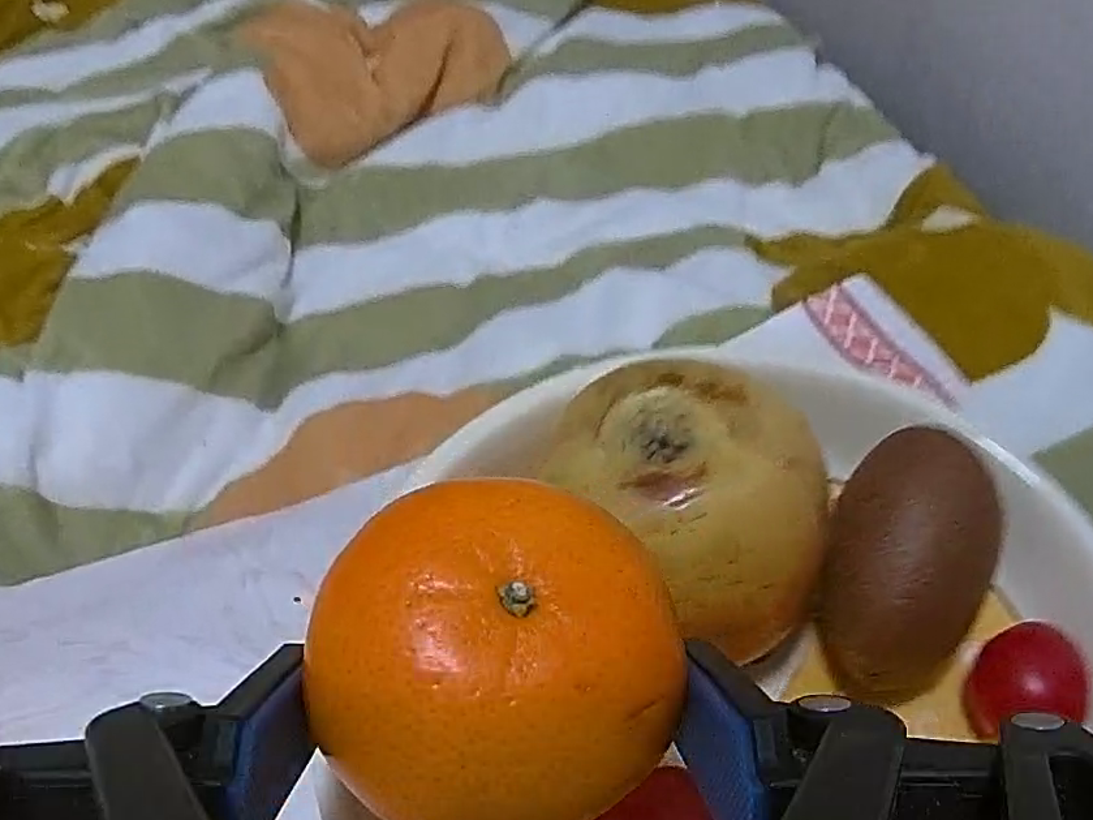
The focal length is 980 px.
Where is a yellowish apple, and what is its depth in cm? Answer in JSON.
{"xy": [688, 506], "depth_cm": 19.2}
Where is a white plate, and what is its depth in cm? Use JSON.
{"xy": [1070, 563], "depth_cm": 22.3}
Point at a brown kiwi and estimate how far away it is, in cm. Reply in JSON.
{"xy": [909, 565], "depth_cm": 20.1}
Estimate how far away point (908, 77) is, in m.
0.892
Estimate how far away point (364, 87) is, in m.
0.705
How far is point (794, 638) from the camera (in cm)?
23.3
